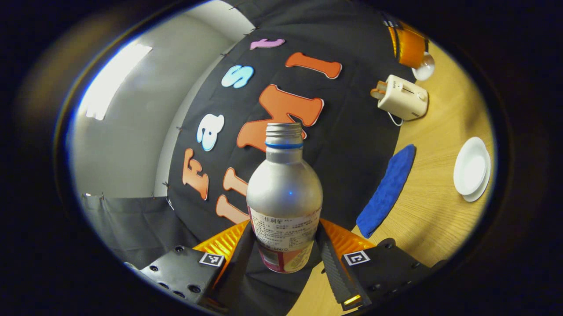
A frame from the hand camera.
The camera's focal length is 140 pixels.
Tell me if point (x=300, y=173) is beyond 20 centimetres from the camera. Nope.
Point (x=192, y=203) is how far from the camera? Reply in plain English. Around 75.2 centimetres.
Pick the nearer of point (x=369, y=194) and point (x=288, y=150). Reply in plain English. The nearer one is point (x=288, y=150).
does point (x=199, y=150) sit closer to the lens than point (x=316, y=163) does Nope.
